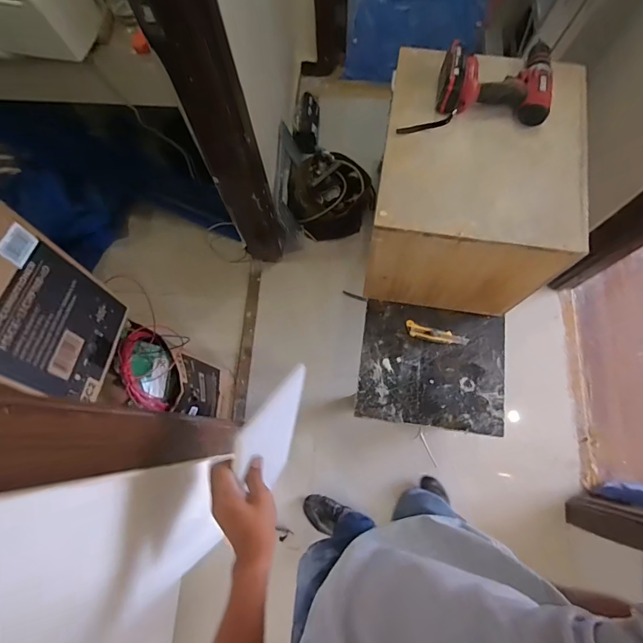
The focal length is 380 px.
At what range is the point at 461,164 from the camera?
0.767 meters

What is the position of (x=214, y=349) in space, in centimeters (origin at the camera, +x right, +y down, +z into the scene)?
(-57.0, 15.4, 205.4)

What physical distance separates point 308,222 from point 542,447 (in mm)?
1356

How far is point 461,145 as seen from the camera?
2.550ft

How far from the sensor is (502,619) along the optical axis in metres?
0.261

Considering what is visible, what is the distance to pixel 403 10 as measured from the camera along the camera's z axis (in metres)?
2.020

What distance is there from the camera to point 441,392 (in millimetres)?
1031

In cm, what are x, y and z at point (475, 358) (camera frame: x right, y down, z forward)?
(43.0, 10.4, 105.6)

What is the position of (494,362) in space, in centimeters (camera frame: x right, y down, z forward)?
(48.0, 11.6, 104.8)

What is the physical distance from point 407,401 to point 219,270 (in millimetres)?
1364

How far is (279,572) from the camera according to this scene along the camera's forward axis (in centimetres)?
126.8

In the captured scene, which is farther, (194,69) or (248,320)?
(248,320)

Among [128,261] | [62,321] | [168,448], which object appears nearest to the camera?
[168,448]

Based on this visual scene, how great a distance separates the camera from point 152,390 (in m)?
0.998

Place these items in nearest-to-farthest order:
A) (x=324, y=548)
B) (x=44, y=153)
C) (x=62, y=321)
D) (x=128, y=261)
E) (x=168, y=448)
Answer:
(x=168, y=448) < (x=62, y=321) < (x=324, y=548) < (x=44, y=153) < (x=128, y=261)

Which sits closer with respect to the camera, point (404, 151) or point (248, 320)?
point (404, 151)

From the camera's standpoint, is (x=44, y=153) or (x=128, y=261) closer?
(x=44, y=153)

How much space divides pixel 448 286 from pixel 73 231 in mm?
1623

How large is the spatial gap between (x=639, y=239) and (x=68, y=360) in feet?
5.277

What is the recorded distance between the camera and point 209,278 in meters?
2.034

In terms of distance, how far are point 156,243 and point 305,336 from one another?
895 mm

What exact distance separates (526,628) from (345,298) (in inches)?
55.85

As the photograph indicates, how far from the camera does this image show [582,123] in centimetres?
78.3
